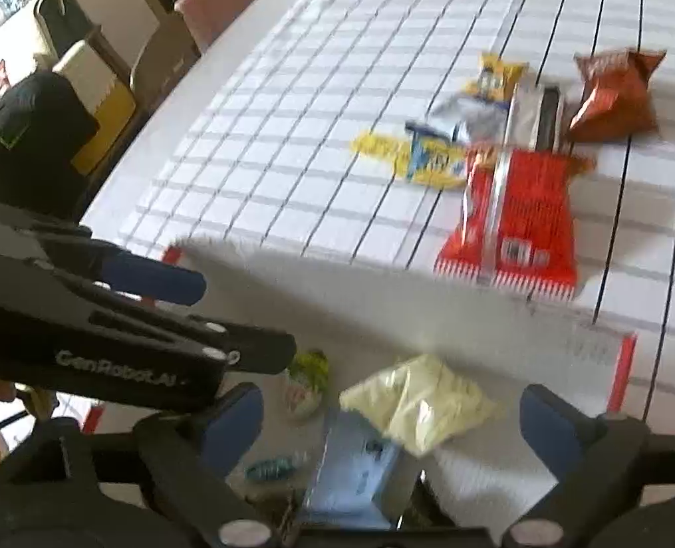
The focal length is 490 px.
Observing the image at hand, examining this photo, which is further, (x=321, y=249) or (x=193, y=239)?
(x=321, y=249)

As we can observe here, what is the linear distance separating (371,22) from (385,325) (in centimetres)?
45.2

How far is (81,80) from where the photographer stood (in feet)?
5.70

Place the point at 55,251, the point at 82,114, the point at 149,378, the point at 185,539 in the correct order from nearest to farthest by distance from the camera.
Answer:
the point at 185,539 → the point at 149,378 → the point at 55,251 → the point at 82,114

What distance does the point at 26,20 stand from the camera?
5.405 ft

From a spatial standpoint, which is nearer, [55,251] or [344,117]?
[55,251]

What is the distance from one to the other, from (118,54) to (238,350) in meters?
2.28

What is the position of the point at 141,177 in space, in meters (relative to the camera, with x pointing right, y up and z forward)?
(-0.252, 0.121, 0.590)

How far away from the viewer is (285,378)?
1.155ft

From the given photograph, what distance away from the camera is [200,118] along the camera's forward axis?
604 millimetres

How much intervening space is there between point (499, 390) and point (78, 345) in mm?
249

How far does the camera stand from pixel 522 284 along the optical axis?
320 millimetres

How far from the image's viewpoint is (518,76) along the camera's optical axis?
404 millimetres

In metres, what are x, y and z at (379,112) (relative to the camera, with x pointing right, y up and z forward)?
(0.039, 0.161, 0.473)

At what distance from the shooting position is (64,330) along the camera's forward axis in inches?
4.16

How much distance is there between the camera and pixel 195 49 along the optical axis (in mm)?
883

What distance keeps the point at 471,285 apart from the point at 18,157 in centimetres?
185.7

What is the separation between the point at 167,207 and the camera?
0.53m

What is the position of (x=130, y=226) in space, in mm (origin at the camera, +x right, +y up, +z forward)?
(-243, 55, 543)

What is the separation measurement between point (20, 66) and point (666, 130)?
2.45 m

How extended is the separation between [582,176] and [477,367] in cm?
17.9

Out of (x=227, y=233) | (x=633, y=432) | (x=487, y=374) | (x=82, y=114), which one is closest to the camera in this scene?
(x=633, y=432)

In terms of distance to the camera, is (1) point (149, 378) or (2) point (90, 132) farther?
(2) point (90, 132)
